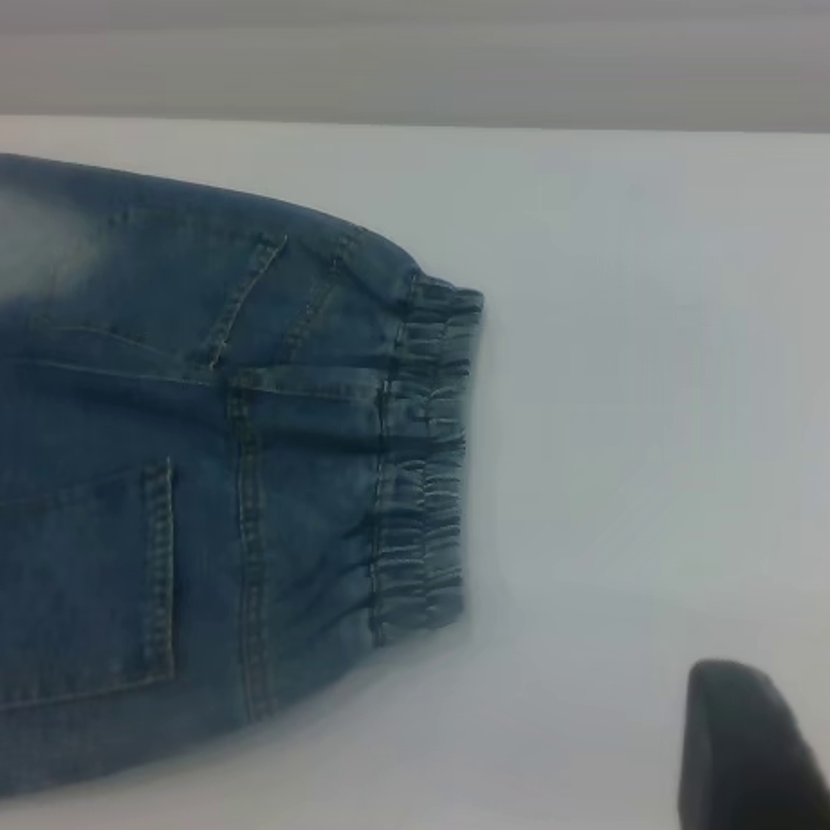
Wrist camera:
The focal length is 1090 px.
**Question:** For my lab report, what is the width of the waistband at x=417, y=462 (centimeters)? Round it.
**Answer:** 4 cm

